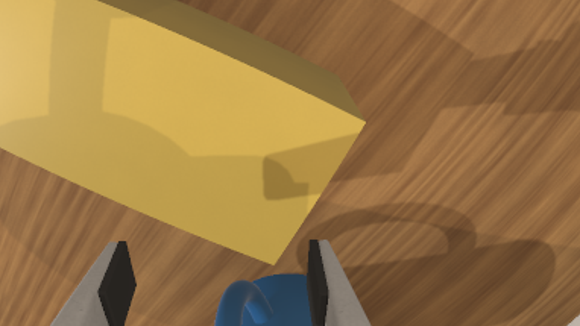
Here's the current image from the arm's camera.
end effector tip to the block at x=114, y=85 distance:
5.8 centimetres.
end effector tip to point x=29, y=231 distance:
15.2 centimetres.
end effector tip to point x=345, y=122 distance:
5.3 centimetres.
